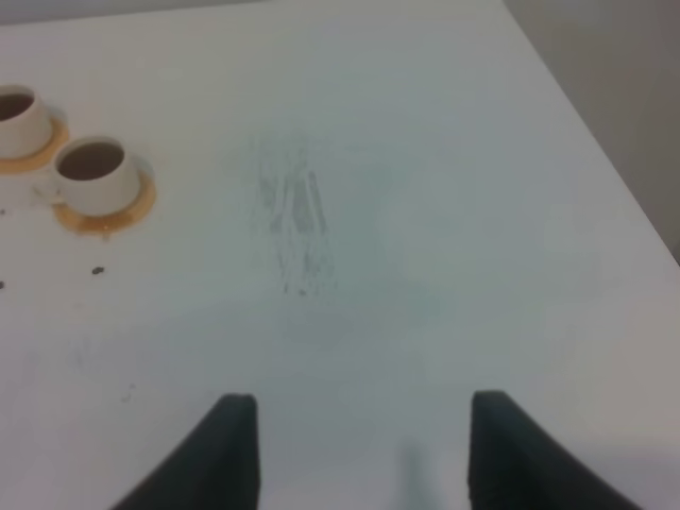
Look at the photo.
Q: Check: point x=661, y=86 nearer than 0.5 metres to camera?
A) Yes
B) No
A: B
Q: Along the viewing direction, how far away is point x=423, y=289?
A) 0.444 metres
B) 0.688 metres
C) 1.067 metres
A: A
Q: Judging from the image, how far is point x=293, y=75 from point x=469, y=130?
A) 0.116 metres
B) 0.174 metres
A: B
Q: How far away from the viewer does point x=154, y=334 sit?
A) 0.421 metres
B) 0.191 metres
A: A
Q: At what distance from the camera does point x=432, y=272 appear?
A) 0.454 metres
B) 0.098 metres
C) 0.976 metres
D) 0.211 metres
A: A
